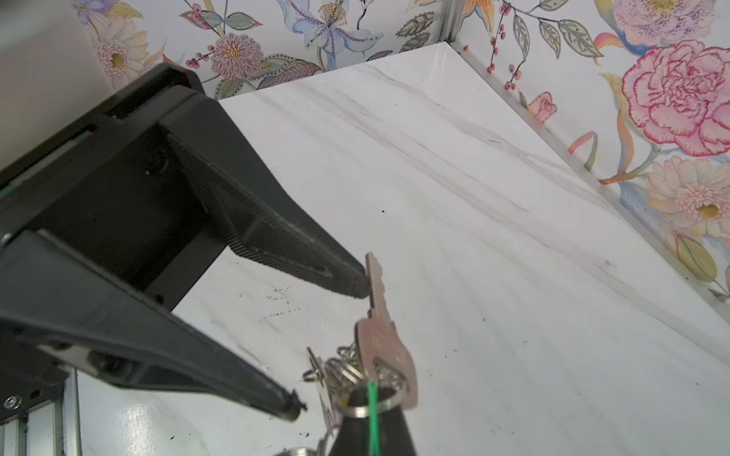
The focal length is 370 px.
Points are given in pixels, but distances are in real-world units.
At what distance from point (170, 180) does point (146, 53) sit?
567 mm

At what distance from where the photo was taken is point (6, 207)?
0.099m

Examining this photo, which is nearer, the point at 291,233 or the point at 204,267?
the point at 291,233

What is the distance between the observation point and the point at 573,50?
1.829 feet

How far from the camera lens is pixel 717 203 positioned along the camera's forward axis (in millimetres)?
460

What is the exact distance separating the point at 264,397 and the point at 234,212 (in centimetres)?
6.9

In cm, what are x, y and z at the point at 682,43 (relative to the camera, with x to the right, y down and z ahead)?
(39.1, -21.4, 43.1)

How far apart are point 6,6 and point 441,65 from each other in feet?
2.354

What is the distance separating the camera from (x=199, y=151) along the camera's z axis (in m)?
0.115

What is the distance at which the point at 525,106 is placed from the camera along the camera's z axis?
0.681 meters

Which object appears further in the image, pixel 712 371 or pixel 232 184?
pixel 712 371

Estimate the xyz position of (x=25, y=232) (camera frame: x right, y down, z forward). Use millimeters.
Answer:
(-86, 1, 94)

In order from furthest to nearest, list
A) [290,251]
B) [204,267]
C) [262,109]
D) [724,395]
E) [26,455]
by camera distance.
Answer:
1. [262,109]
2. [724,395]
3. [26,455]
4. [204,267]
5. [290,251]

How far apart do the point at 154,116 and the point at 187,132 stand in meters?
0.014

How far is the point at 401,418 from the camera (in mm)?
83

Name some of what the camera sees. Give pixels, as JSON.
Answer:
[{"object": "green key", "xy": [383, 342]}]

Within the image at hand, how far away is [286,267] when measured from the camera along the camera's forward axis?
5.55 inches

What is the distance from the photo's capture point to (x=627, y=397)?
1.346 feet
